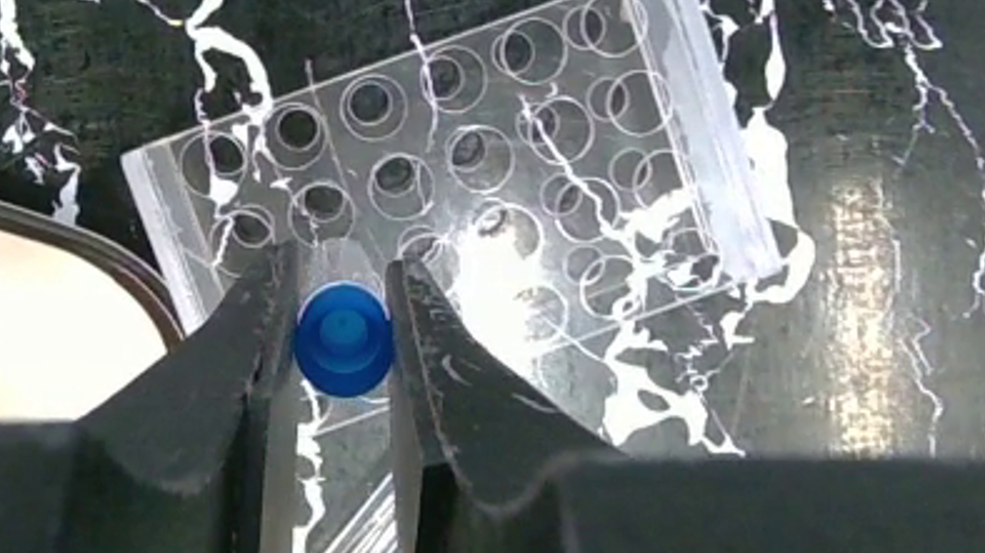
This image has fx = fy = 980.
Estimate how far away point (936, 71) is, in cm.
25.5
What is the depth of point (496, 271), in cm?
25.3
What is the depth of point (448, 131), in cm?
24.9
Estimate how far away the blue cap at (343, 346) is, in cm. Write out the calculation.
Physical size ~ 1.5 cm
Edges: (343, 284), (343, 396)
Size in the image = 396 - 284 = 112 px
Depth = focal length * physical size / size in the image = 980 * 1.5 / 112 = 13.1 cm
